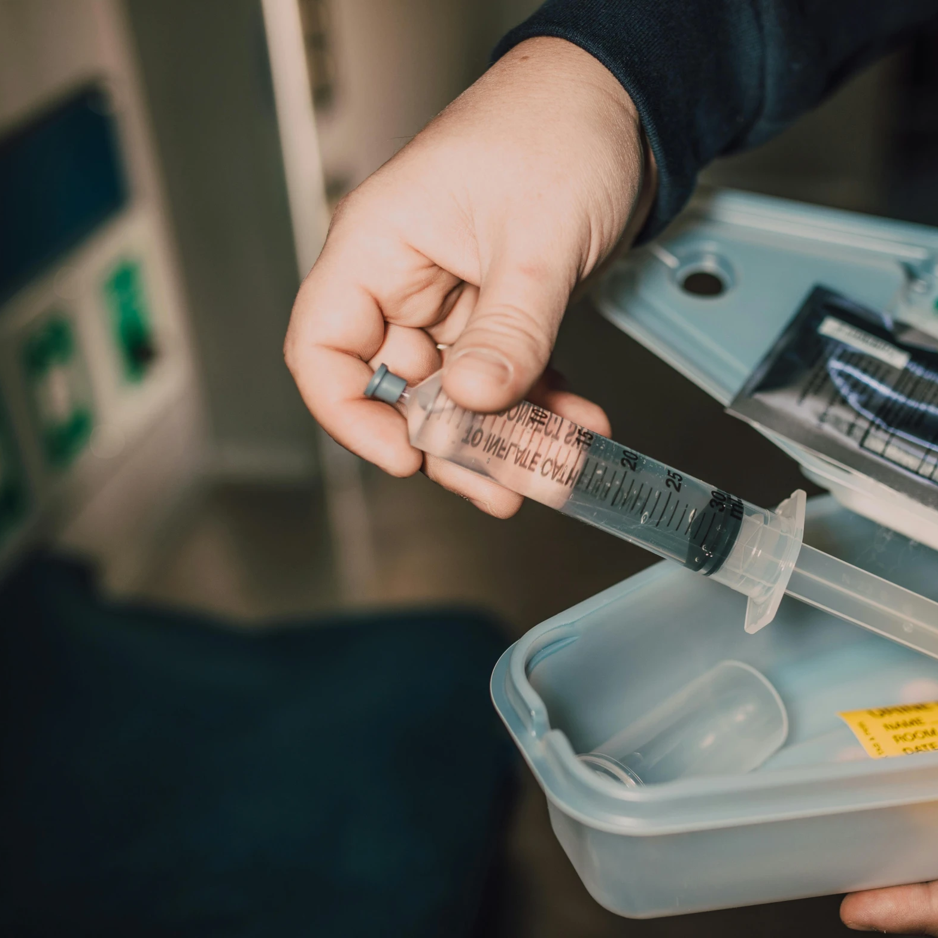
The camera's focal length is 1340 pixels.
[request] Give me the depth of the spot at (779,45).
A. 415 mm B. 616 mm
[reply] A.
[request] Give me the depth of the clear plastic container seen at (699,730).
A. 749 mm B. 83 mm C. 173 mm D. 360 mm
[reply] D.
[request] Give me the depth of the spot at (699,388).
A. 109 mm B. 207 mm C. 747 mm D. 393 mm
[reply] D.
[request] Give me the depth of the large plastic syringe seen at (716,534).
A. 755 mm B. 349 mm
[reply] B.
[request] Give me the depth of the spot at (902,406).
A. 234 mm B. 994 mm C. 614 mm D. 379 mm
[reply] D.
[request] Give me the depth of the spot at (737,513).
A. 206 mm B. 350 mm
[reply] B.
